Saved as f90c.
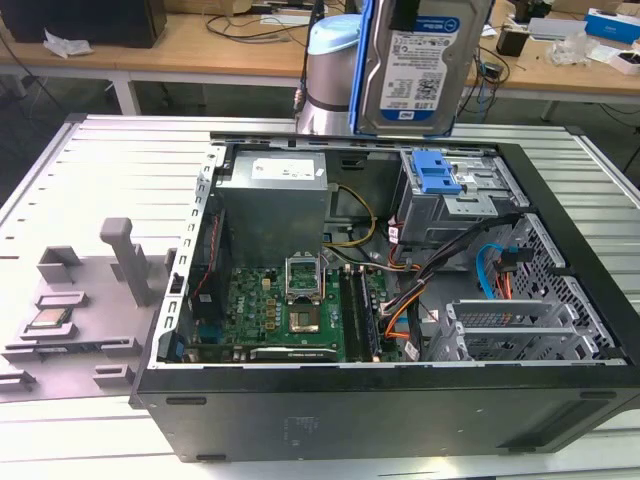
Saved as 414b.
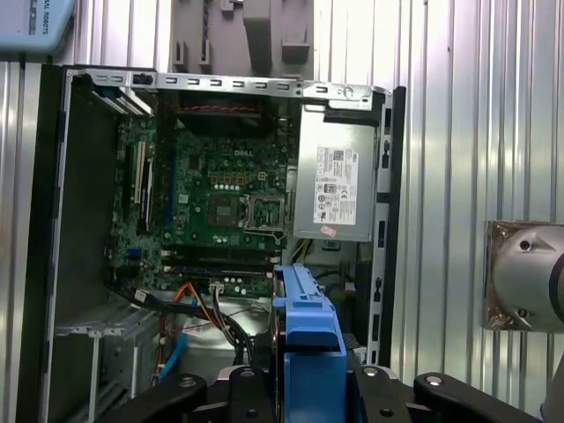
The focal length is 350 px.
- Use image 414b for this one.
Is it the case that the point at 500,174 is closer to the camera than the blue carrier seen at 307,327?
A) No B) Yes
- A
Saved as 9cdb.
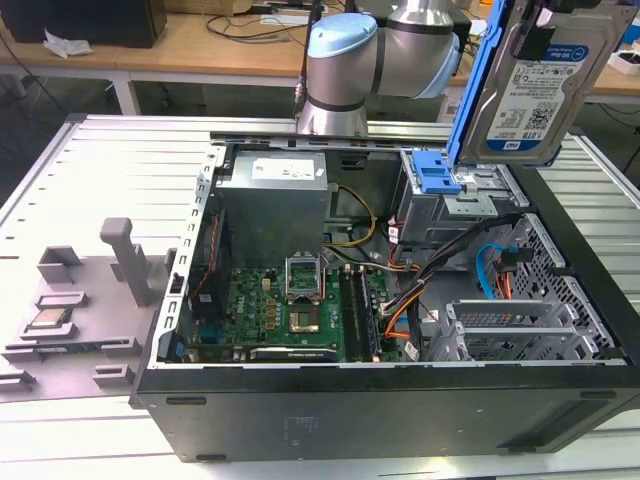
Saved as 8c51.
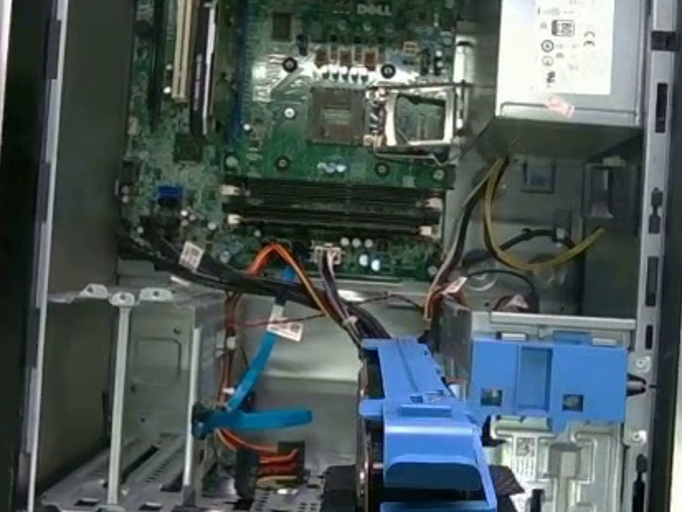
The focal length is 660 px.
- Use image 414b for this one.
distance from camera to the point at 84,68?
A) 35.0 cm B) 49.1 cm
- A
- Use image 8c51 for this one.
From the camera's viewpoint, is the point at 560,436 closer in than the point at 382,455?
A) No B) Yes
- A
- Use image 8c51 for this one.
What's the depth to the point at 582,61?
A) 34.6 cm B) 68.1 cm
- A
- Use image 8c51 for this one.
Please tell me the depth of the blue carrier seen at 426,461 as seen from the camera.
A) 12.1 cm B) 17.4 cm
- A
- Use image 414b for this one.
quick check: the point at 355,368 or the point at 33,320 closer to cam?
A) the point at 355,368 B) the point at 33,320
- A
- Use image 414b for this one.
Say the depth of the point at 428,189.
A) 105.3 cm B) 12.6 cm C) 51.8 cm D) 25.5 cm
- C
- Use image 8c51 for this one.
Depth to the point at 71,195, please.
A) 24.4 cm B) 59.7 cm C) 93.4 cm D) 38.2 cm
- D
